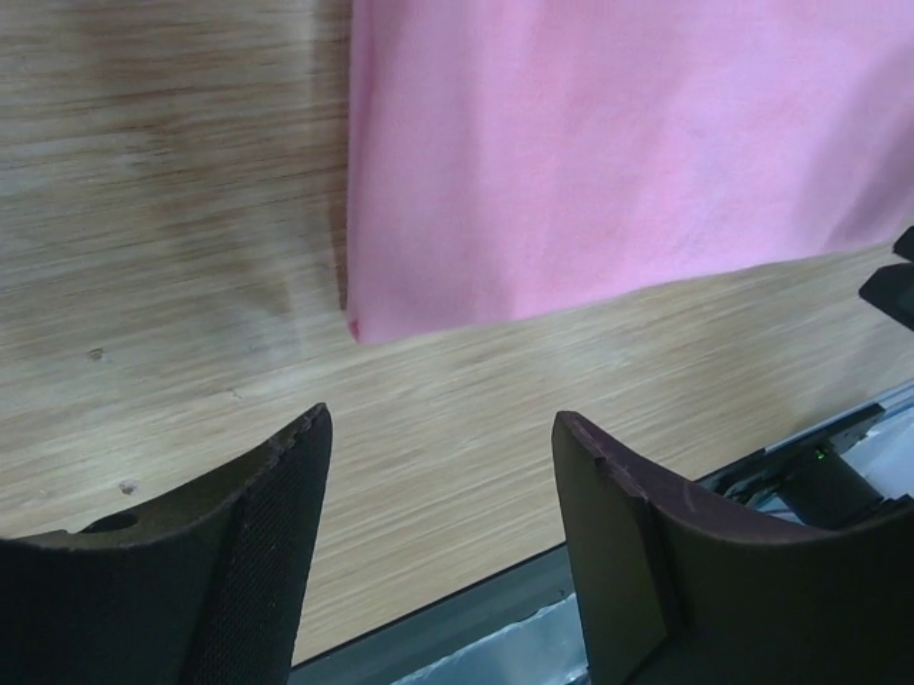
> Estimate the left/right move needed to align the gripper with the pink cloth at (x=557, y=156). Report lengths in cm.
2.8 cm right or so.
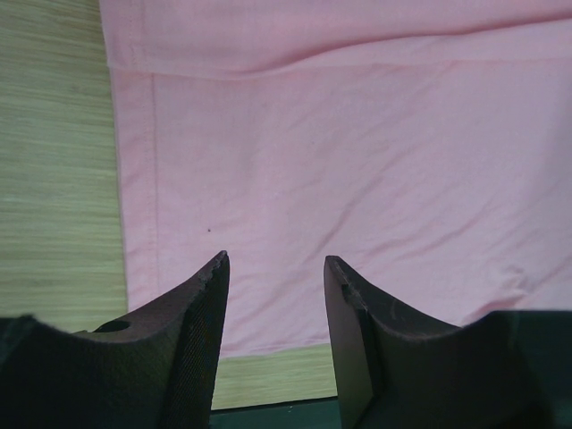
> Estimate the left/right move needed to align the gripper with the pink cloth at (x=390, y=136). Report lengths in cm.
8.6 cm right or so.
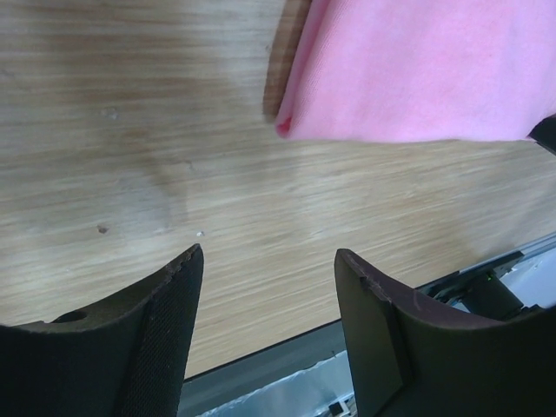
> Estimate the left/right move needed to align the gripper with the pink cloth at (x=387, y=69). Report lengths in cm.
4.7 cm right or so.
